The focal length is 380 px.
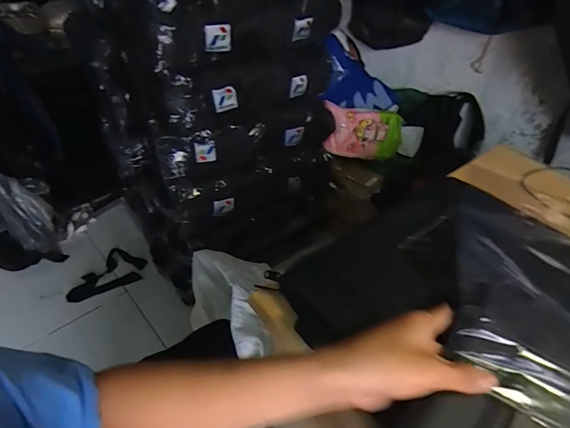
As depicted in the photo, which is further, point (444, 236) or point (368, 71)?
point (368, 71)

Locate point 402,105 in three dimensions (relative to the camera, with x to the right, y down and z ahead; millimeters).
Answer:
(404, -375, 1318)

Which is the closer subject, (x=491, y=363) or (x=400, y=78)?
(x=491, y=363)

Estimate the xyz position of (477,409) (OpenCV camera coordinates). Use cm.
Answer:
(15.2, 15.4, 30.2)

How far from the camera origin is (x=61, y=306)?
1273mm

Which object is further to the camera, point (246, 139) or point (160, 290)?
point (160, 290)

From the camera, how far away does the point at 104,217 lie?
1.556m

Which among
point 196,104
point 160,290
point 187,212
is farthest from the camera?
point 160,290

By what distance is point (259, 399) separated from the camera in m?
0.303

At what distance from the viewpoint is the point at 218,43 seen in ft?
2.779

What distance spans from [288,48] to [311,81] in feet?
0.459

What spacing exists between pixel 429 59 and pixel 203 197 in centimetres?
87.3

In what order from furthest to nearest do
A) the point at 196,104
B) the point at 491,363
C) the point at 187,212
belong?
the point at 187,212 > the point at 196,104 > the point at 491,363

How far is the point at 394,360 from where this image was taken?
284mm

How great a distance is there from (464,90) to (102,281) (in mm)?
1389

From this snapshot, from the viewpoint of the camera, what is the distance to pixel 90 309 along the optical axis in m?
1.283

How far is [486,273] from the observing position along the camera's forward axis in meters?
0.425

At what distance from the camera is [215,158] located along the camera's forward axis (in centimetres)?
106.0

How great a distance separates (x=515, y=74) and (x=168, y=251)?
3.761 ft

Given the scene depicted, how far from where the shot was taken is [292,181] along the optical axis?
4.074ft

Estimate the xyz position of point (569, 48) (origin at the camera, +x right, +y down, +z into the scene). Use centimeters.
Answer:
(67.8, -39.4, 90.9)

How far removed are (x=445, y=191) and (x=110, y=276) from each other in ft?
3.936

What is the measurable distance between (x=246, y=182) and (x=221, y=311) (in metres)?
0.403
